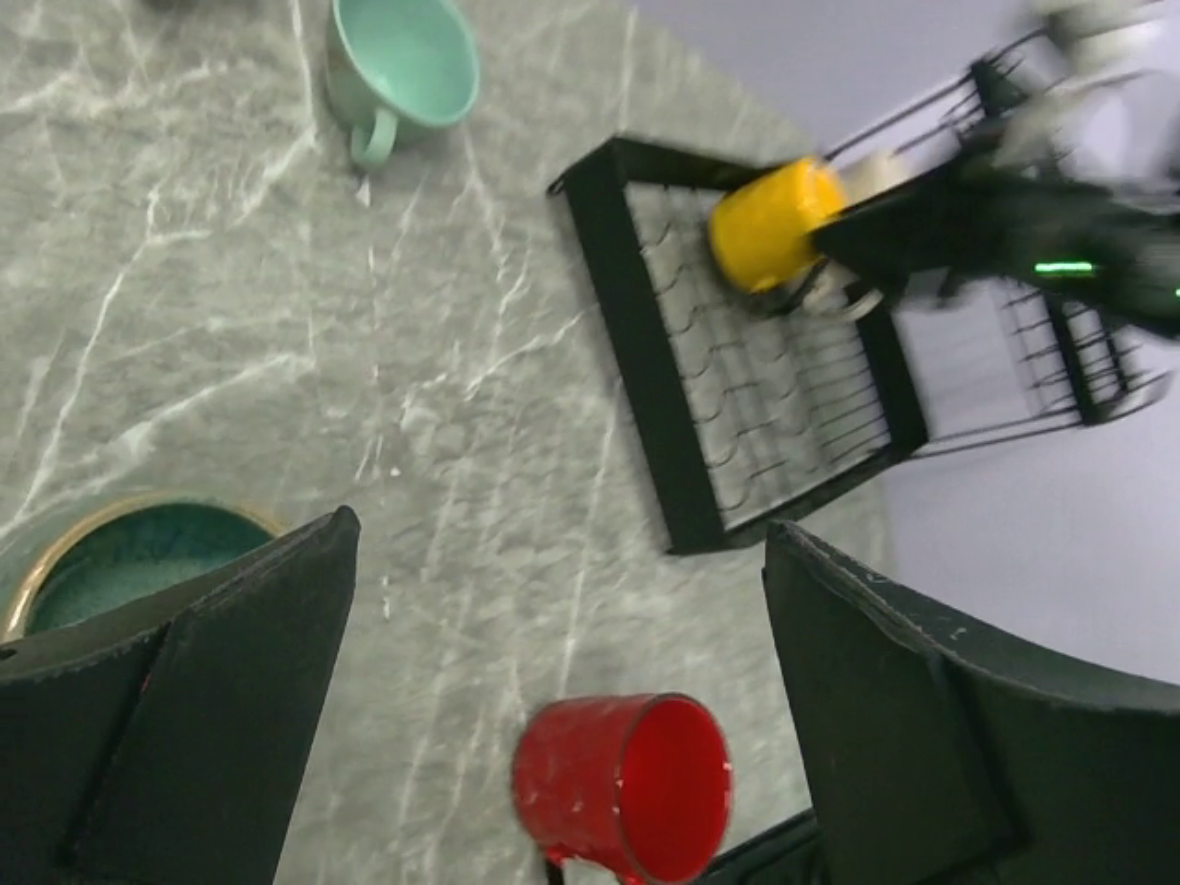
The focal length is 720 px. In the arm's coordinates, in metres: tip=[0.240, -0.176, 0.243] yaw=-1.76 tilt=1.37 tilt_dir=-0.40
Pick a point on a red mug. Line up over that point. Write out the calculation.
Red mug: pixel (640, 764)
Where the gripper would land: (185, 634)
Error right in the picture ≈ 0.239 m
Error up in the picture ≈ -0.050 m
Picture right, in the arm's axes = (cos(yaw), sin(yaw)) = (cos(-1.76), sin(-1.76)) = (-0.188, -0.982)
Picture up, in the arm's axes = (-sin(yaw), cos(yaw)) = (0.982, -0.188)
Move = error right × picture right + error up × picture up = 0.239 × (-0.188, -0.982) + (-0.050) × (0.982, -0.188) = (-0.094, -0.225) m
Target = tip + move = (0.240, -0.176) + (-0.094, -0.225) = (0.146, -0.401) m
Distance to move = √((-0.094)² + (-0.225)²) = 0.244 m
Lined up to begin with (within 0.02 m)? 0.244 ≥ 0.02, so no
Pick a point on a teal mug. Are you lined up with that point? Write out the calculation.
Teal mug: pixel (402, 59)
Where the gripper would land: (185, 634)
Error right in the picture ≈ 0.035 m
Error up in the picture ≈ 0.331 m
Picture right, in the arm's axes = (cos(yaw), sin(yaw)) = (cos(-1.76), sin(-1.76)) = (-0.188, -0.982)
Picture up, in the arm's axes = (-sin(yaw), cos(yaw)) = (0.982, -0.188)
Move = error right × picture right + error up × picture up = 0.035 × (-0.188, -0.982) + 0.331 × (0.982, -0.188) = (0.318, -0.097) m
Target = tip + move = (0.240, -0.176) + (0.318, -0.097) = (0.558, -0.273) m
Distance to move = √(0.318² + (-0.097)²) = 0.332 m
Lined up (within 0.02 m)? 0.332 ≥ 0.02, so no
